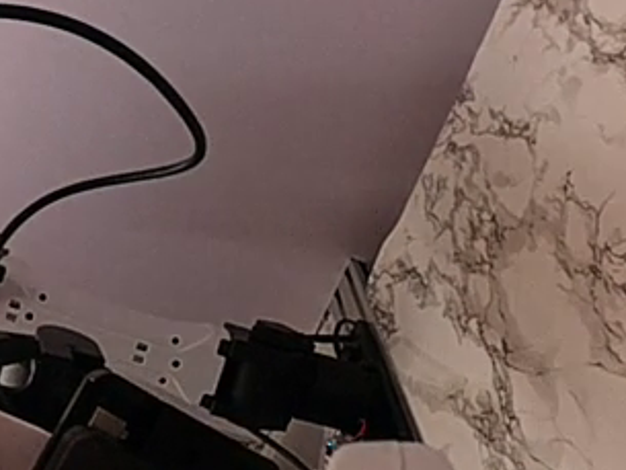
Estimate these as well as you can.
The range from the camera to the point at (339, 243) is 79.2 centimetres.
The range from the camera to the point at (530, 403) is 41.1 centimetres.
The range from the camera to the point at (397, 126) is 74.6 centimetres.
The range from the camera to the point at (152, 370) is 53.8 centimetres.
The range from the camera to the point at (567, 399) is 37.9 centimetres.
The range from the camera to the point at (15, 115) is 69.7 centimetres.
